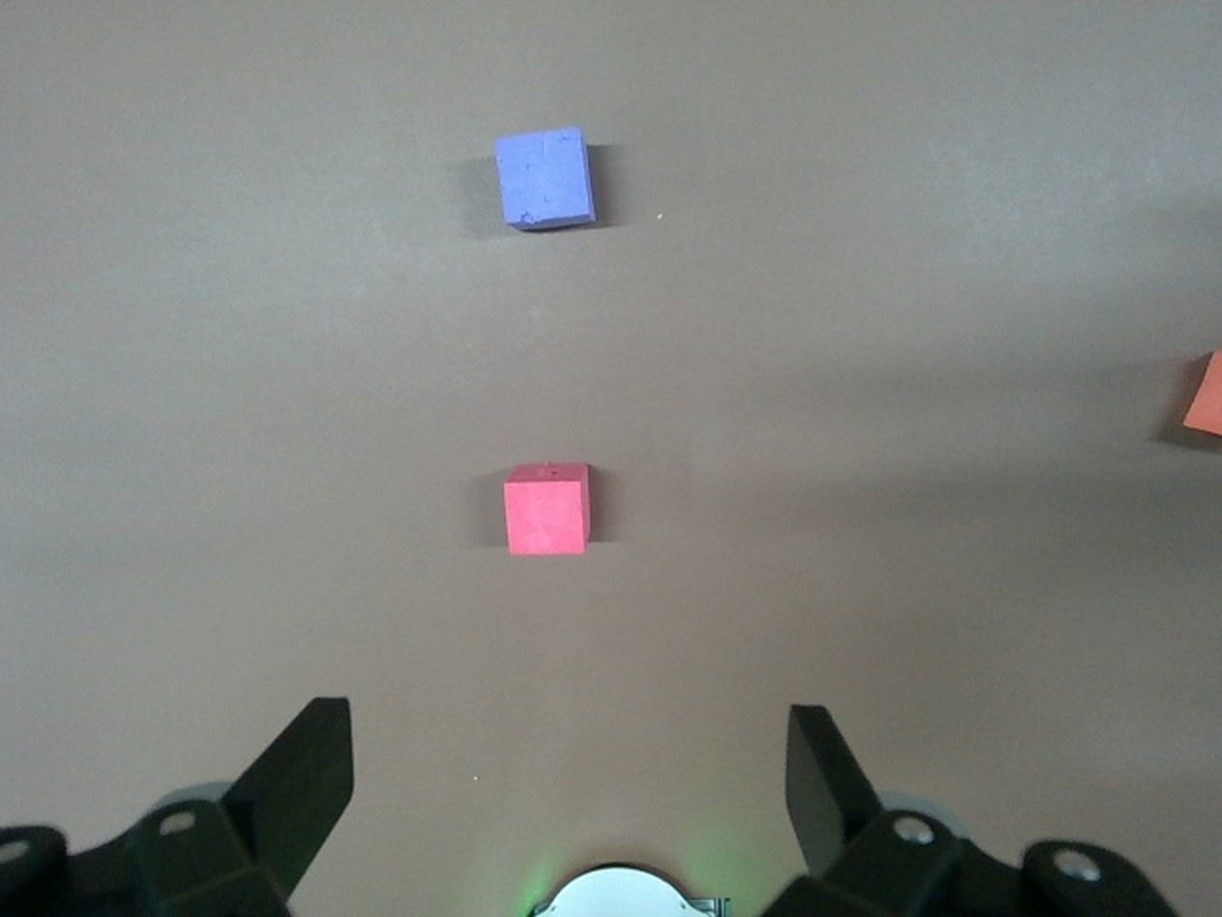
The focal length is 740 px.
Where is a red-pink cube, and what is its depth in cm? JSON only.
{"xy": [547, 509], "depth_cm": 57.5}
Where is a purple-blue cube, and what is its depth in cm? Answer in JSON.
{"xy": [547, 180], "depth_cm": 51.9}
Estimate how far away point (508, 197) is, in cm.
52.2
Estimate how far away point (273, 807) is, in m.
0.118
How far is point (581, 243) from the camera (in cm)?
58.5
